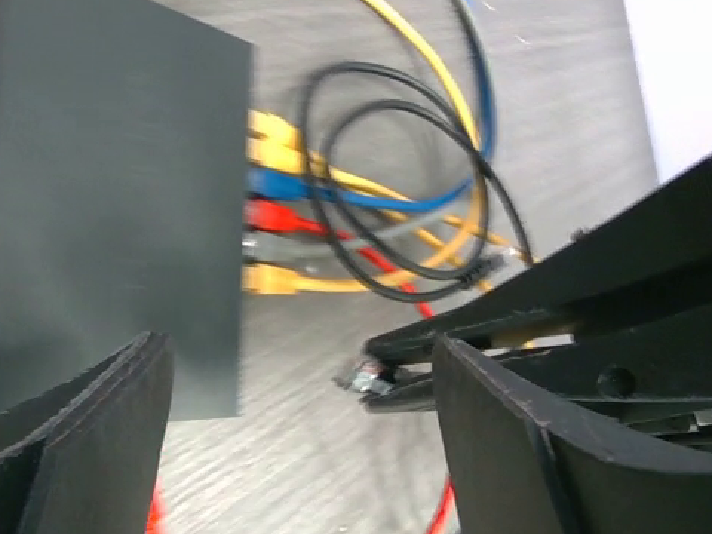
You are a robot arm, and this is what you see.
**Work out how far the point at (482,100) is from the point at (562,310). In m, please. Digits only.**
0.276

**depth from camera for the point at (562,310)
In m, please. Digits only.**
0.170

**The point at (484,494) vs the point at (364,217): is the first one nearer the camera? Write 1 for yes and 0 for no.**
1

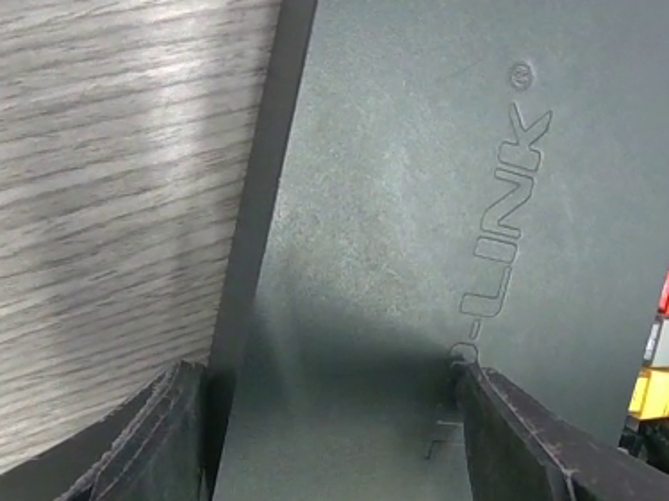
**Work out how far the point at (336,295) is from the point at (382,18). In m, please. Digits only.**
0.051

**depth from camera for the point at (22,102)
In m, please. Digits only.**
0.133

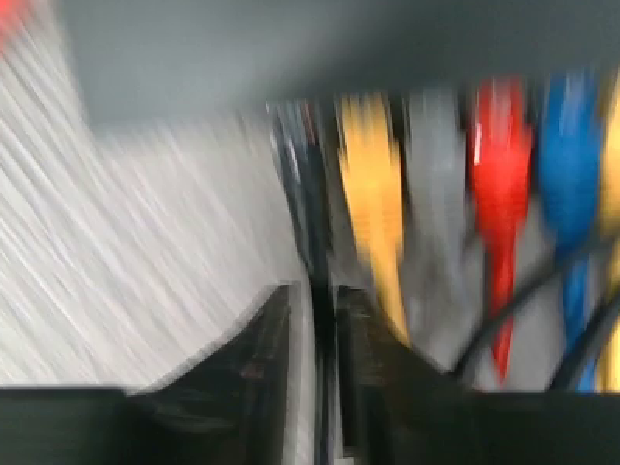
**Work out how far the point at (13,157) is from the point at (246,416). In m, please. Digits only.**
0.116

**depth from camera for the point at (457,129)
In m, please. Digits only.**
0.130

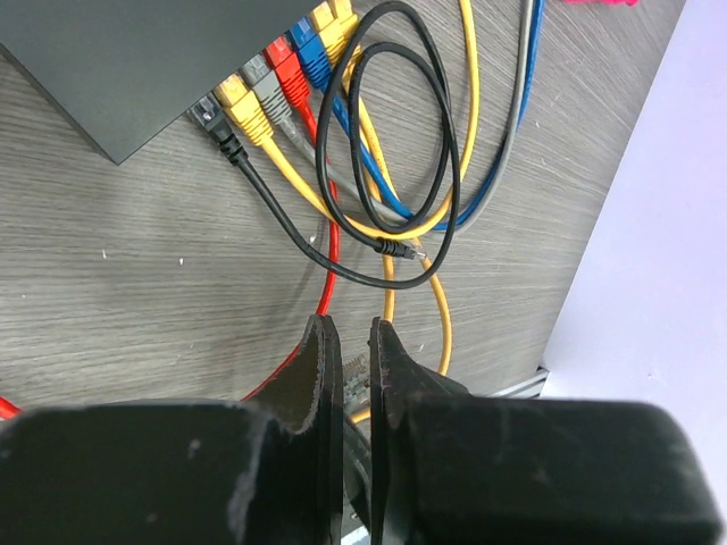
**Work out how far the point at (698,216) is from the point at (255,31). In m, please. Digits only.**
0.631

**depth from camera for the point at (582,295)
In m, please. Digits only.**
0.674

